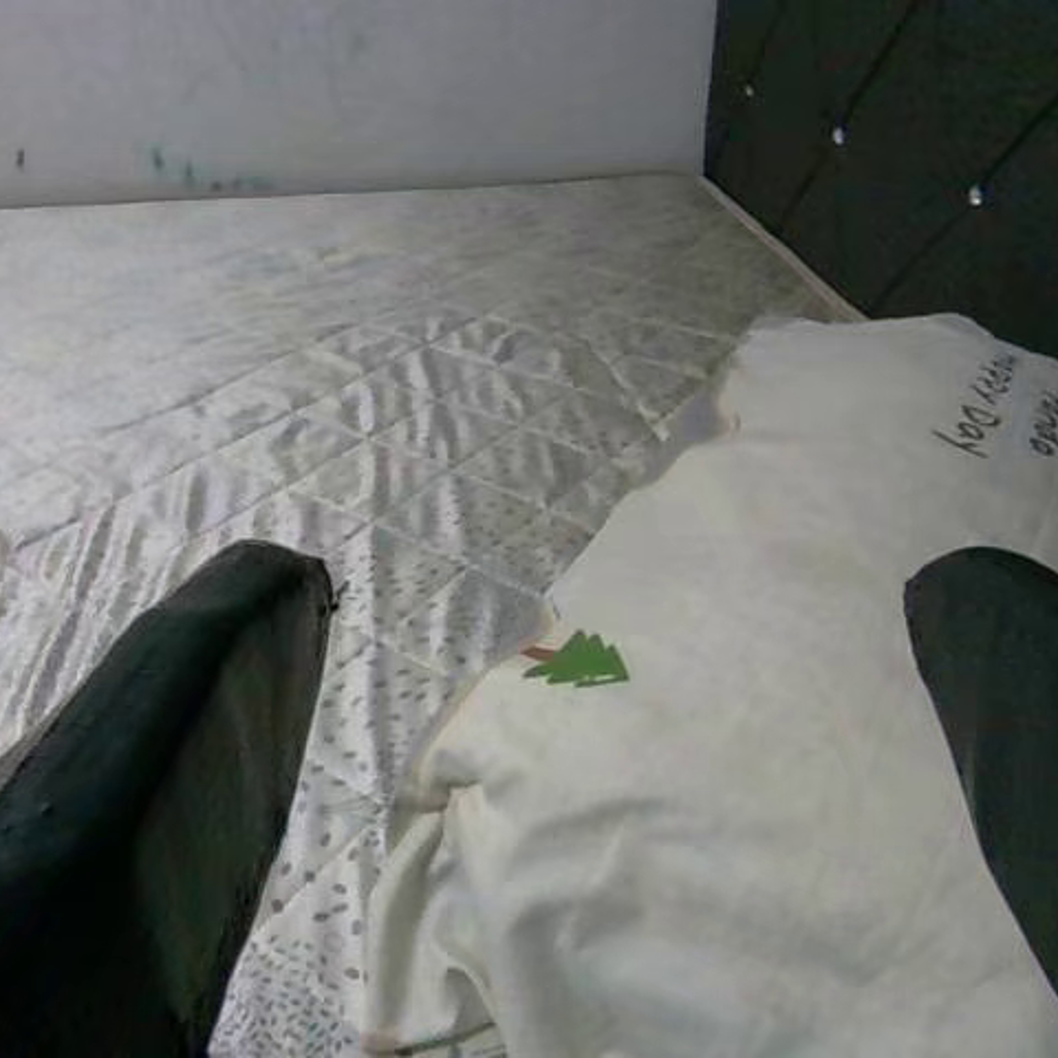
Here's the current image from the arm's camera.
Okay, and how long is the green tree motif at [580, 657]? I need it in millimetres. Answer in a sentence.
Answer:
The longest measurement of the green tree motif at [580, 657] is around 47 mm.
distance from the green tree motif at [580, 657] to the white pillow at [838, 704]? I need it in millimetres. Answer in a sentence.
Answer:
The straight-line distance between the green tree motif at [580, 657] and the white pillow at [838, 704] is 115 mm.
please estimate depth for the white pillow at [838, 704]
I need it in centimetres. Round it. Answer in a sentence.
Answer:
The camera is separated from the white pillow at [838, 704] by 37 cm.
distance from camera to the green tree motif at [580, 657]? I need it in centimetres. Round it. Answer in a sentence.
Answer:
From the viewpoint of this photo, the green tree motif at [580, 657] is 42 cm away.
